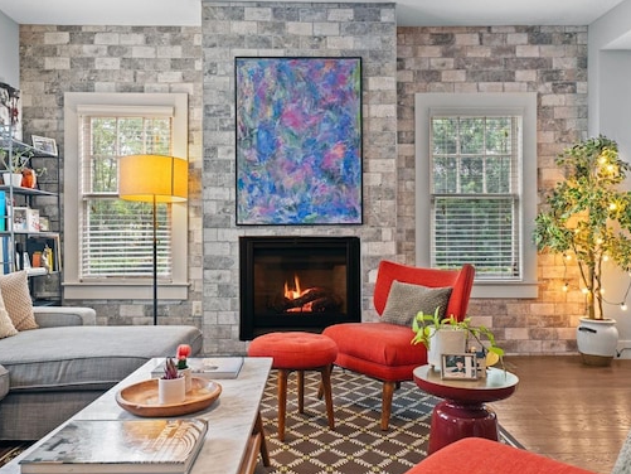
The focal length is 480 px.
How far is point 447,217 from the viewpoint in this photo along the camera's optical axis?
4.57 meters

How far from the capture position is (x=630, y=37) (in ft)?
13.7

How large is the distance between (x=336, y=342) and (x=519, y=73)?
3.23 meters

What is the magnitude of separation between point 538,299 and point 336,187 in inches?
86.9

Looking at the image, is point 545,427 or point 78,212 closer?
point 545,427

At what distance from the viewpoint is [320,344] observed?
2.59 metres

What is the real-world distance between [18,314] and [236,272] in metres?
1.66

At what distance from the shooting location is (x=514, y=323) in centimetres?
454

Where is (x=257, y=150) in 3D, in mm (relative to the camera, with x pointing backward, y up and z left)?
(-4100, 736, 497)

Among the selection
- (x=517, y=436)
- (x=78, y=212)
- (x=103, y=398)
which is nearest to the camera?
(x=103, y=398)

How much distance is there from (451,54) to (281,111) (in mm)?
1763

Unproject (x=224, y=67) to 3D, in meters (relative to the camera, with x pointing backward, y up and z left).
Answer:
(-4.10, 1.44, 0.78)

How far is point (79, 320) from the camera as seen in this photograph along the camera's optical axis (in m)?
3.17

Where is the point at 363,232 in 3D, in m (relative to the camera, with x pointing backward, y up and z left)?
(-4.14, 0.04, -0.41)

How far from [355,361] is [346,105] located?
2.24 metres

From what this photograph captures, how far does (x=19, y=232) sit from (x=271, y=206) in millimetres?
2014

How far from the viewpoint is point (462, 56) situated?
15.0 feet

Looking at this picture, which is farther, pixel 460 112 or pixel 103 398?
pixel 460 112

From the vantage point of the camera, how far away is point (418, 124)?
4.51 meters

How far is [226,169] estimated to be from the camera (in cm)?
410

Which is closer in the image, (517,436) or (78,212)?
(517,436)

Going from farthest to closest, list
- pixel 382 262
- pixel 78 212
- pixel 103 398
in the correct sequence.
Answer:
pixel 78 212
pixel 382 262
pixel 103 398

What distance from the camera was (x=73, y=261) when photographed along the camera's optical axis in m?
4.39
